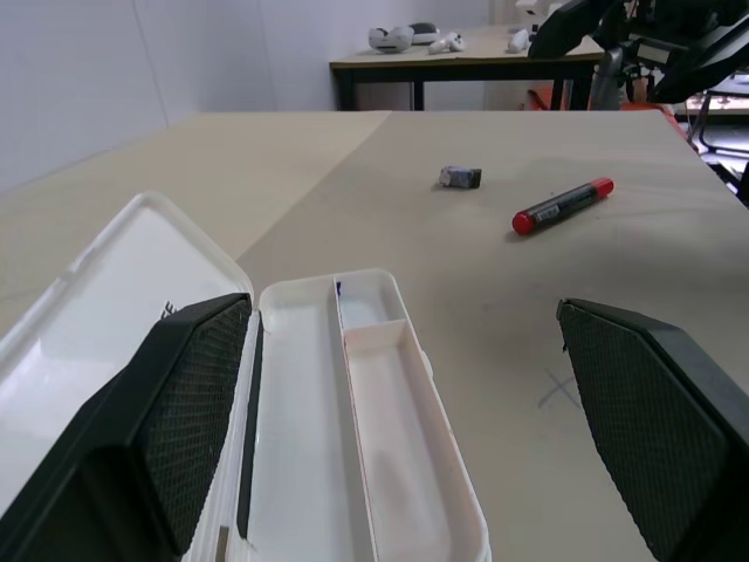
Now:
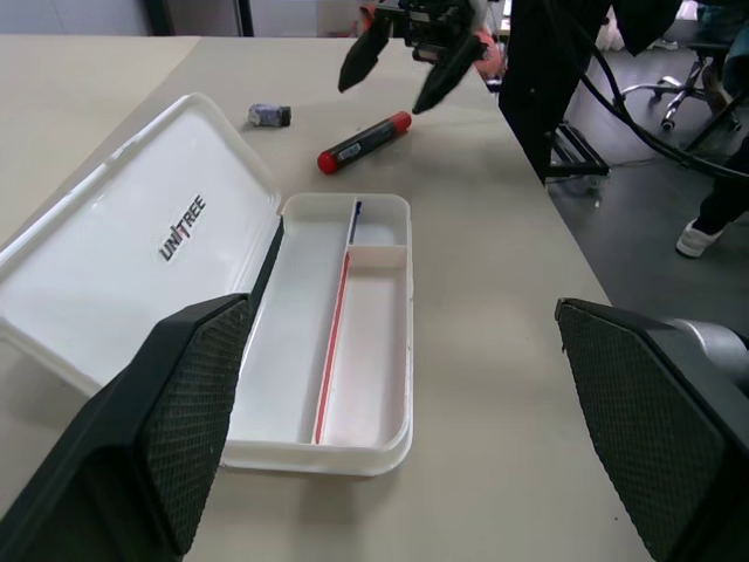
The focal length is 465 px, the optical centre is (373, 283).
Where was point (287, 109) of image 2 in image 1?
[478, 171]
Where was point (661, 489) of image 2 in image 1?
on the gripper
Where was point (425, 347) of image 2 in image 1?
hidden
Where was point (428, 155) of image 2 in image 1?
[636, 222]
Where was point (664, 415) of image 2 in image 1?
on the gripper
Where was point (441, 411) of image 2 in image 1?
hidden
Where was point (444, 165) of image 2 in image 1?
[656, 234]
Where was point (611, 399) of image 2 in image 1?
on the gripper
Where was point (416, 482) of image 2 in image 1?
out of view
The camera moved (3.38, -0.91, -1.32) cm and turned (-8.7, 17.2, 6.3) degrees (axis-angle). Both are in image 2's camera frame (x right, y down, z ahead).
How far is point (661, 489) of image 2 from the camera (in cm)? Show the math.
Same point in image 1: it moves with the camera, so can't triangulate
Estimated depth ≈ 6.7 cm
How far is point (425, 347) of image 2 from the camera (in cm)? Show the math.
Same point in image 1: hidden, so can't triangulate
Estimated depth ≈ 22.8 cm
